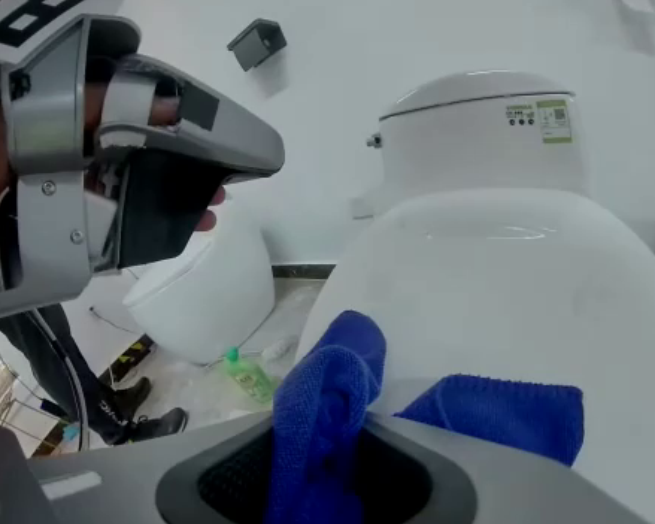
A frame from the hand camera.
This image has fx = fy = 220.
the spot at [263, 317] or the spot at [218, 381] nearer to camera

spot at [218, 381]

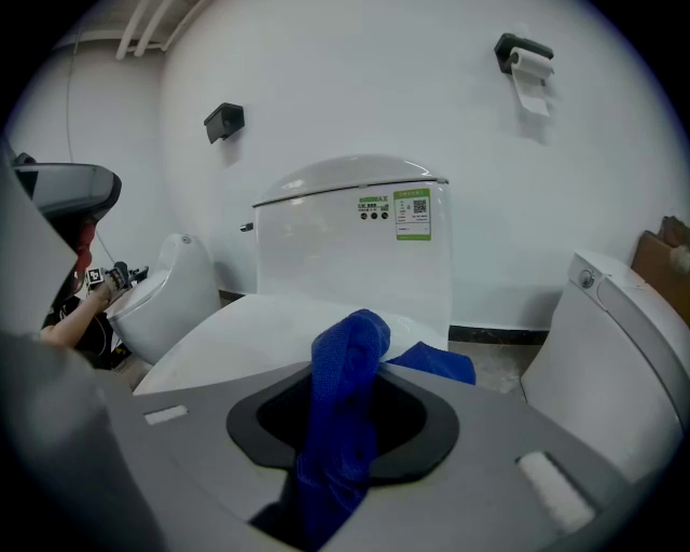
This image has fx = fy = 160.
the spot at [280, 221] or the spot at [256, 288] nearer to camera

spot at [280, 221]

